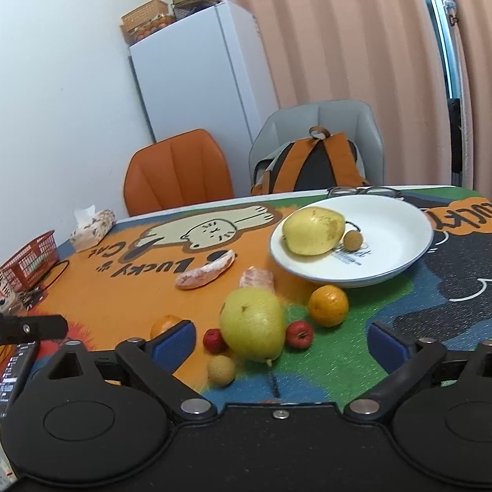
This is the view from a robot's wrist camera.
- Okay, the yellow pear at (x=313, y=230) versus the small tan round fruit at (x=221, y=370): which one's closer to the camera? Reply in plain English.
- Of the yellow pear at (x=313, y=230) and the small tan round fruit at (x=221, y=370), the camera is closer to the small tan round fruit.
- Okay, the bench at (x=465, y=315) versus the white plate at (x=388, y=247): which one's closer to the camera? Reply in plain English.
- Of the bench at (x=465, y=315) and the white plate at (x=388, y=247), the camera is closer to the bench.
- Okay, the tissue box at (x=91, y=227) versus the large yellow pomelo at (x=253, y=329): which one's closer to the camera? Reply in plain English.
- Of the tissue box at (x=91, y=227) and the large yellow pomelo at (x=253, y=329), the camera is closer to the large yellow pomelo.
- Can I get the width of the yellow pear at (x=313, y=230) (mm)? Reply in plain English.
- The yellow pear at (x=313, y=230) has a width of 81 millimetres.
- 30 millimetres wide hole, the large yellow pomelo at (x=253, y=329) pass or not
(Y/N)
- N
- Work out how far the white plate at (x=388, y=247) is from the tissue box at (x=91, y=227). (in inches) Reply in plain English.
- Measured point to point, the white plate at (x=388, y=247) and the tissue box at (x=91, y=227) are 27.5 inches apart.
